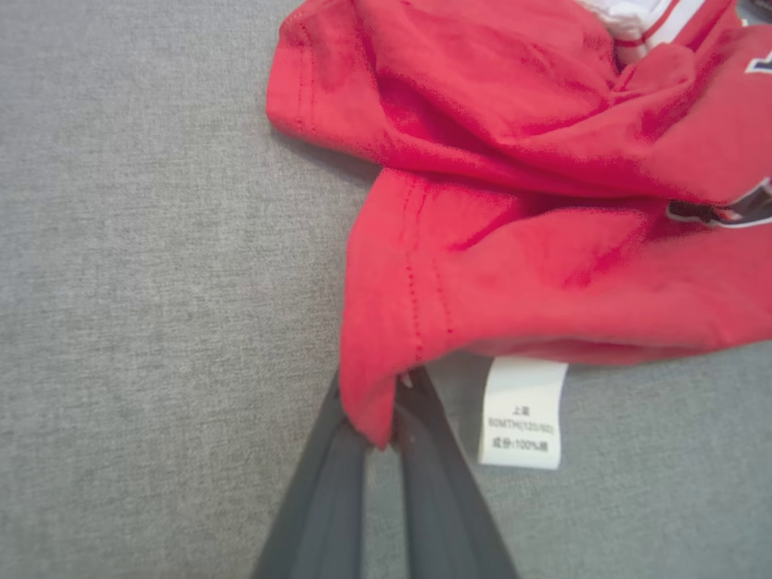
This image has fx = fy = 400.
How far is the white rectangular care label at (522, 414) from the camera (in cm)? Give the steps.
Physical span ≈ 3.0 cm
Opposite edges: (518, 467), (527, 359)
Span in the image = sqrt((527 - 518)^2 + (467 - 359)^2) = 108 px
Distance = focal length * physical span / span in the image = 400 * 3.0 / 108 = 11.1 cm
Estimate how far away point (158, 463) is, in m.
0.105
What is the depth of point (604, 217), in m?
0.127
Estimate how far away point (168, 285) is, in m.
0.121
